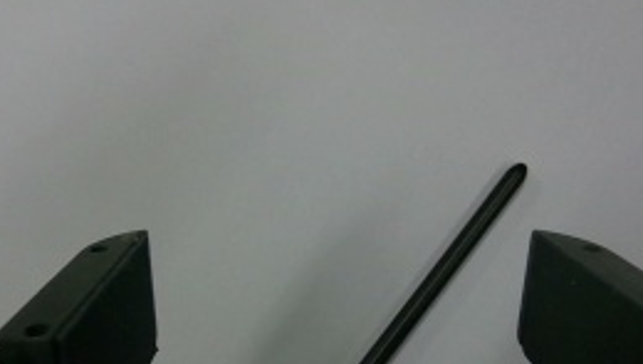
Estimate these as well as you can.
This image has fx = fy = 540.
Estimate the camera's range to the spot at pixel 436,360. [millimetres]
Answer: 142 millimetres.
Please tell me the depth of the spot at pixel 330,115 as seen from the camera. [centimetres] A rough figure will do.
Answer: 17 centimetres.
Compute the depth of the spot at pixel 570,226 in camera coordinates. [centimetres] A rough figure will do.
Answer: 15 centimetres.
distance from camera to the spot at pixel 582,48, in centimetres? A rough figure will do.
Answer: 17 centimetres.
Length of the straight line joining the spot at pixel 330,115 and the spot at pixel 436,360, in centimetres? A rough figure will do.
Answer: 8 centimetres.
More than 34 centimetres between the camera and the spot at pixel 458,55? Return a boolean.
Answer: False
